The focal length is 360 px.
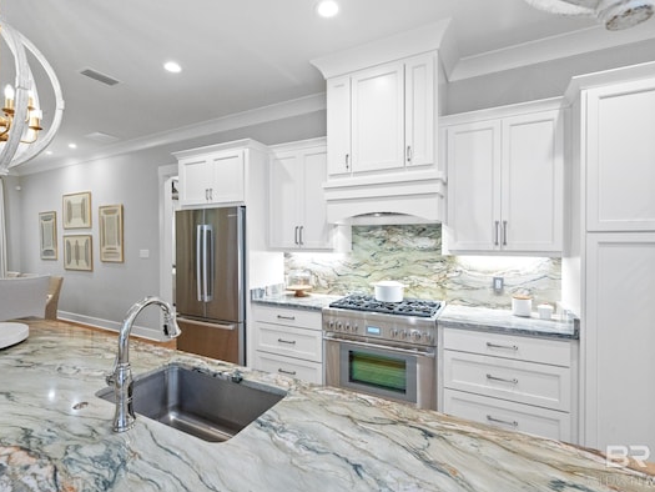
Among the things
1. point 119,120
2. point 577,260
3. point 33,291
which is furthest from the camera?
point 119,120

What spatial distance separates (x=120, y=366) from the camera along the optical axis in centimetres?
95

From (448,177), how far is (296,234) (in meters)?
1.35

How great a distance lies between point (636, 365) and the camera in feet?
6.43

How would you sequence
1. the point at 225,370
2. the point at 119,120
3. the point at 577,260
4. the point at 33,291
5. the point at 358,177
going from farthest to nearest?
1. the point at 119,120
2. the point at 33,291
3. the point at 358,177
4. the point at 577,260
5. the point at 225,370

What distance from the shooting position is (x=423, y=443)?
887mm

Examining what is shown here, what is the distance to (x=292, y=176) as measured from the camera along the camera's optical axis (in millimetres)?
3217

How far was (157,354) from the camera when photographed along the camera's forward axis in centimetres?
154

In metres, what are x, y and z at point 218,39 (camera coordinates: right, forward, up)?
(-0.76, 2.45, 1.43)

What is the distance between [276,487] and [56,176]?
23.0 feet

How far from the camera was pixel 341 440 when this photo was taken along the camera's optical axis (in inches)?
35.0

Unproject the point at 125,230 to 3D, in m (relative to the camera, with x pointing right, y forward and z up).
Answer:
(-2.89, 4.97, 0.22)

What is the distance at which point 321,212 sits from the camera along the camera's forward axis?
311 centimetres

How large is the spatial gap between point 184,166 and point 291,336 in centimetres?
198

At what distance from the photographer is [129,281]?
4.95 m

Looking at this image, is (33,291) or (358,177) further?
(33,291)

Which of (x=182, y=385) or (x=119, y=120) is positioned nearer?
(x=182, y=385)

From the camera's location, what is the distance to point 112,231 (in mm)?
5078

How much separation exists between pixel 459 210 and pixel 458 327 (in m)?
0.82

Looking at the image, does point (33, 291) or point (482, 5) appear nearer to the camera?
point (482, 5)

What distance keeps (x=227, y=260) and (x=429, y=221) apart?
5.53 feet

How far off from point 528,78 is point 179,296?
339cm

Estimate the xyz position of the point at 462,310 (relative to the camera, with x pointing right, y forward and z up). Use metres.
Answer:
(0.98, 2.69, -0.47)
